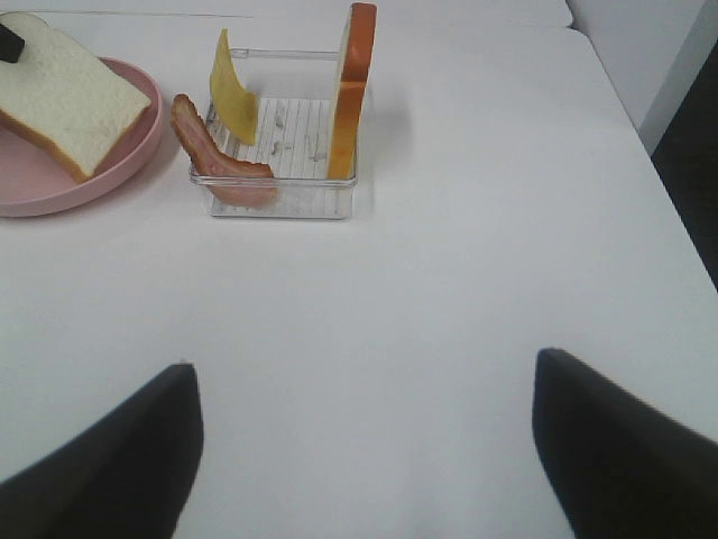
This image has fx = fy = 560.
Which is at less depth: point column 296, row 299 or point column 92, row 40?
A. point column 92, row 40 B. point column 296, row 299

B.

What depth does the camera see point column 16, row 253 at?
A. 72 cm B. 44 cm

B.

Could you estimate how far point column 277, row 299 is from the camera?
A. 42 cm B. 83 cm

A.

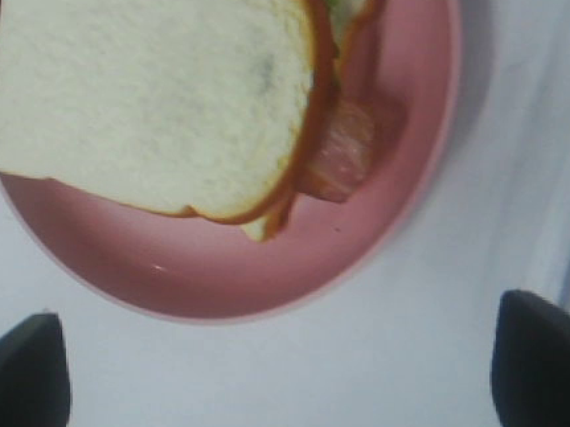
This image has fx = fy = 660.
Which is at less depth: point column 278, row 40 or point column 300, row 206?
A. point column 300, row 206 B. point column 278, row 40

B.

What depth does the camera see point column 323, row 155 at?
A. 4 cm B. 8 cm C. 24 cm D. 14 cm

C.

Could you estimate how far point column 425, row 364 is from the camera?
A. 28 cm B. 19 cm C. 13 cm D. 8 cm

A.

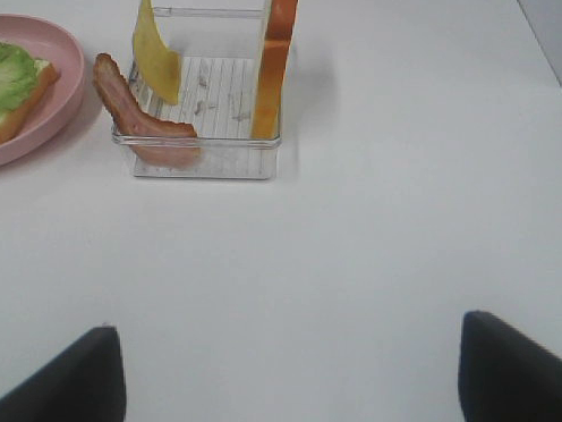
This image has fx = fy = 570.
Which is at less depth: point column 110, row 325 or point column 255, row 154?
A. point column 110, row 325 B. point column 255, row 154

A.

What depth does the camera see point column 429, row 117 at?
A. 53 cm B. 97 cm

A.

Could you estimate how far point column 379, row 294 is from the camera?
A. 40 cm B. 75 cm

A.

